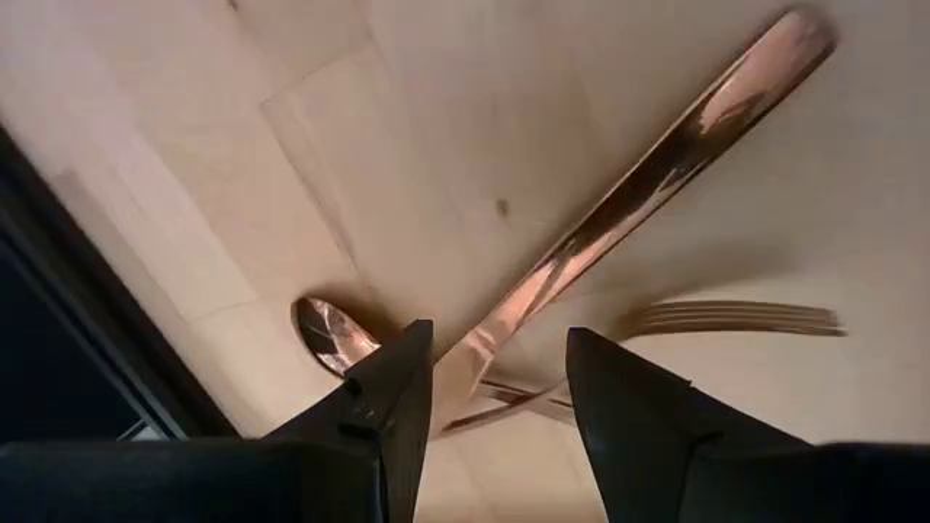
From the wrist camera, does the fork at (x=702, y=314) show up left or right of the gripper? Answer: right
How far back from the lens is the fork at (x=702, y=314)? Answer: 13.5 cm
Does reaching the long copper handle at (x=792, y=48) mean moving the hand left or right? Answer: right
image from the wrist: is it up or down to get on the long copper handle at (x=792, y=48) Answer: up
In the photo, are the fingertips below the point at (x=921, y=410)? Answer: no
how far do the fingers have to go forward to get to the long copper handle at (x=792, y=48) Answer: 1.5 cm
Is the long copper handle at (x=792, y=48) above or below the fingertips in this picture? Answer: above
